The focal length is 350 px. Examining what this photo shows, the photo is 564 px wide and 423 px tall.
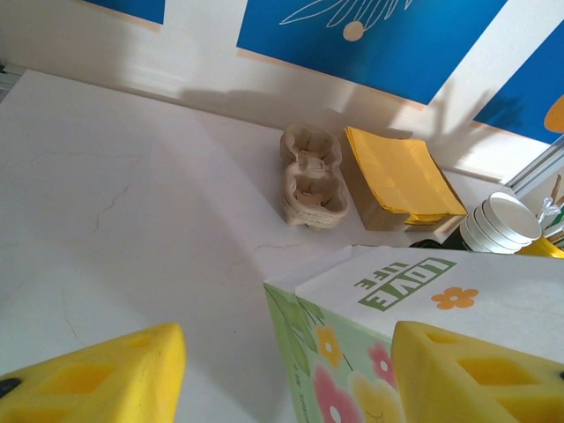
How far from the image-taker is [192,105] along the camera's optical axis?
0.689m

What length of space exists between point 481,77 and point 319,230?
46.9cm

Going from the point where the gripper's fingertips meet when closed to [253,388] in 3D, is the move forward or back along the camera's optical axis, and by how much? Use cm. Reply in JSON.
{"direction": "forward", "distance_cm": 29.7}

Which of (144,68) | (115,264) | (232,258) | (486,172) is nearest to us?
(115,264)

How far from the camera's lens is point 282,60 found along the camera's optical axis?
2.082ft

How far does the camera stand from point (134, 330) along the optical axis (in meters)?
0.385

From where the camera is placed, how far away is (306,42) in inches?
24.11

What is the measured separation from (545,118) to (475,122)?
16.6 cm

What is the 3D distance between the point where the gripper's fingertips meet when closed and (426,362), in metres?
0.035

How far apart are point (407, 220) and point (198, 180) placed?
369 millimetres

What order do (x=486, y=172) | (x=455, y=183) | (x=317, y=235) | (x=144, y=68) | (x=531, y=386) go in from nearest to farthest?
1. (x=531, y=386)
2. (x=317, y=235)
3. (x=144, y=68)
4. (x=455, y=183)
5. (x=486, y=172)

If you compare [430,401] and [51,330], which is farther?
[51,330]

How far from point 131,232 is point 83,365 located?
0.420m

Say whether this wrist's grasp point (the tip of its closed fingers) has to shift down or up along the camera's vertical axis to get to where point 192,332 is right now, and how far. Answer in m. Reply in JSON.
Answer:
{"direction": "down", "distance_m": 0.108}

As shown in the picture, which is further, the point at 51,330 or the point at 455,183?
the point at 455,183

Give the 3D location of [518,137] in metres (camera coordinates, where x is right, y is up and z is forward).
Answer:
(0.568, 0.176, 0.825)

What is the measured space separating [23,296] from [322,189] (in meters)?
0.421

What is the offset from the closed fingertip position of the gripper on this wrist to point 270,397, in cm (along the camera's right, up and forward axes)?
(-1.6, -17.7, 29.6)

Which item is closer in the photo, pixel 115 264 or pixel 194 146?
pixel 115 264

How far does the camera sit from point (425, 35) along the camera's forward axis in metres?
0.619

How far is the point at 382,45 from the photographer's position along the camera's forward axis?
628 millimetres

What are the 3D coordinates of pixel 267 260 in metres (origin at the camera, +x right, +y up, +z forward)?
(-0.022, -0.072, 0.506)

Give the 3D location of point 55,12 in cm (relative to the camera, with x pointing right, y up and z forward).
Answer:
(-36.1, 31.4, 54.4)

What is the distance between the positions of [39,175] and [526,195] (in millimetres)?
1087

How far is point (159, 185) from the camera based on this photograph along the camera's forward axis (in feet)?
1.719

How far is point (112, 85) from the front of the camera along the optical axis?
643mm

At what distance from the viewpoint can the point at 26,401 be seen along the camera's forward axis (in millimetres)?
58
